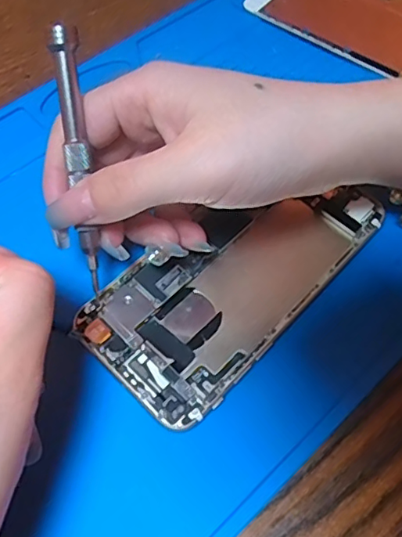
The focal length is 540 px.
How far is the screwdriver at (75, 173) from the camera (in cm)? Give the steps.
Edge pixels: (54, 25), (96, 295)
True size across the line of sight ≈ 10.5 cm
Size in pixels = √((96 − 54)² + (295 − 25)²) = 273 px
Depth = focal length × true size ÷ size in pixels = 540 × 10.5 ÷ 273 = 20.8 cm
